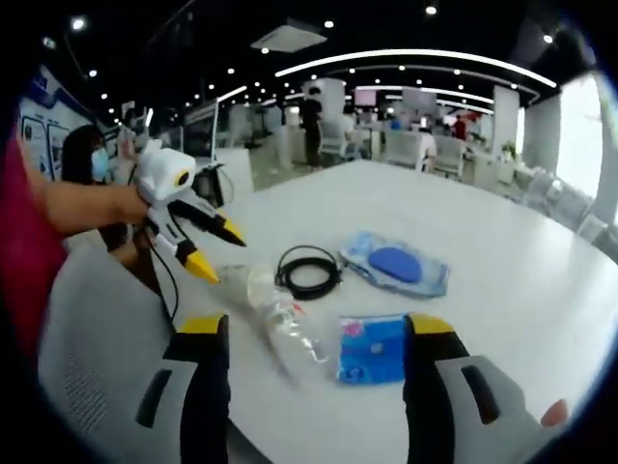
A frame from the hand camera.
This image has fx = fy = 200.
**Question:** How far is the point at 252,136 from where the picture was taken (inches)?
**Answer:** 186.6 inches.

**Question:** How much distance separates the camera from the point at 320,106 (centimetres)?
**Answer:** 314.3 centimetres.

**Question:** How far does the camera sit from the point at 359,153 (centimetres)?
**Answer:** 323.2 centimetres.

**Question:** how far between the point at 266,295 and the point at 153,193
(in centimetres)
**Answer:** 20.6 centimetres.

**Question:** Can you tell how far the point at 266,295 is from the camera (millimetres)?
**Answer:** 269 millimetres.

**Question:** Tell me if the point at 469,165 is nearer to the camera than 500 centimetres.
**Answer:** Yes.

